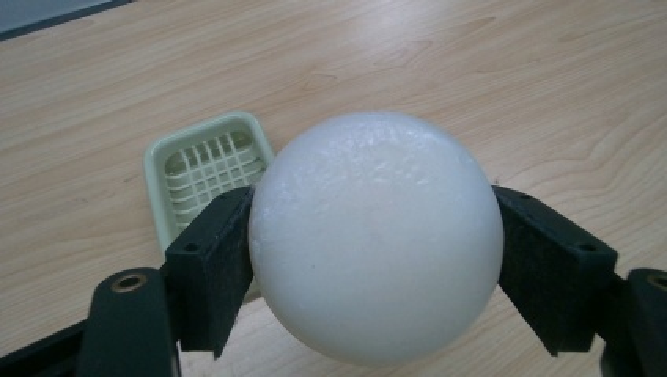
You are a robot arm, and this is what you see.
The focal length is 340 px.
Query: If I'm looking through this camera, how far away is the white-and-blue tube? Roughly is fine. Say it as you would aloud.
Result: Can't see any white-and-blue tube.
Query: Tell me the distance between the camera and the surface at (647, 283). Roughly is fine. Say it as you would aloud.
Result: Six centimetres.
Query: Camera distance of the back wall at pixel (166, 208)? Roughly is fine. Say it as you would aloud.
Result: Back wall not visible.
Query: From the camera, how far is the surface at (526, 212)? Roughly is fine. Say it as you would aloud.
Result: Eight centimetres.
Query: Give the pixel coordinates of the white foam ball.
Result: (376, 236)
Query: Find the pale green slotted tray and give the pixel.
Result: (206, 168)
